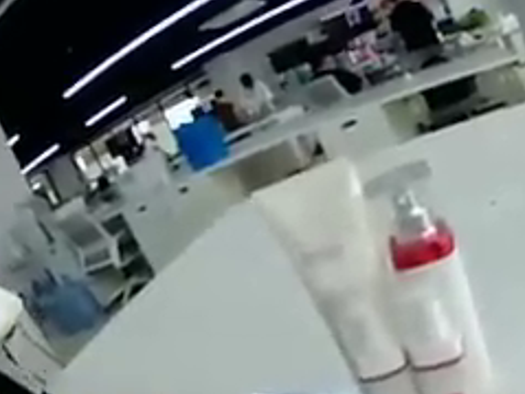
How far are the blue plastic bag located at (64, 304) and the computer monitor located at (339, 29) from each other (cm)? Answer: 383.8 cm
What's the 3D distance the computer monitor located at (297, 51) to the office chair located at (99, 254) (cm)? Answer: 316.0 cm
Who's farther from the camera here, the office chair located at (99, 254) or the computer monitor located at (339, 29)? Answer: the computer monitor
